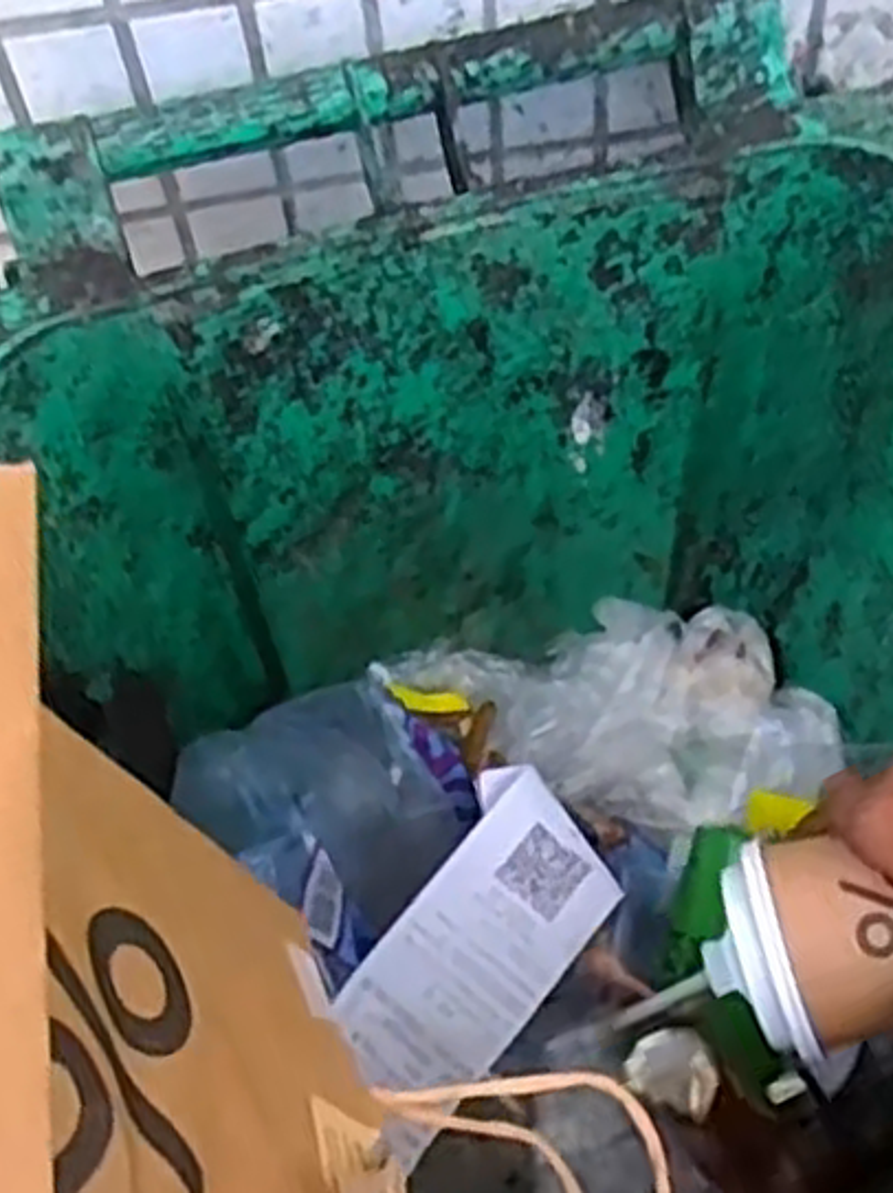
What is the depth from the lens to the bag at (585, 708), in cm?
81.0
